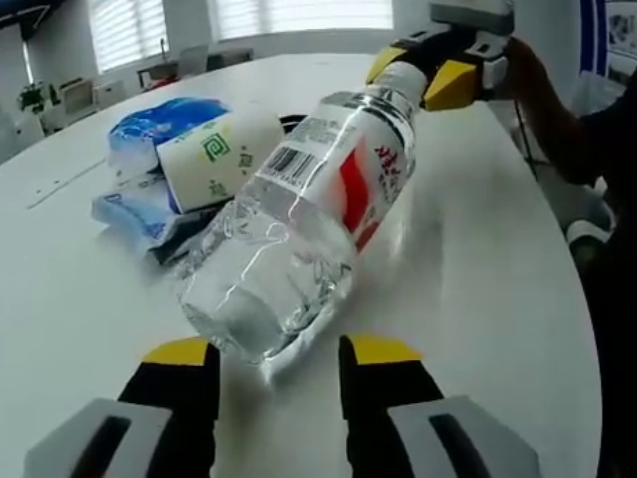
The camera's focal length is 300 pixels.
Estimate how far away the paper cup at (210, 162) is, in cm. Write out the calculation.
Actual size ≈ 8.6 cm
Opposite edges: (168, 181), (283, 130)
Size in pixels = √((283 − 168)² + (181 − 130)²) = 126 px
Depth = focal length × actual size / size in pixels = 300 × 8.6 / 126 = 20.5 cm
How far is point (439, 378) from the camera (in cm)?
10.4
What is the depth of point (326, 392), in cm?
10.9
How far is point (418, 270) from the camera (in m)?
0.165
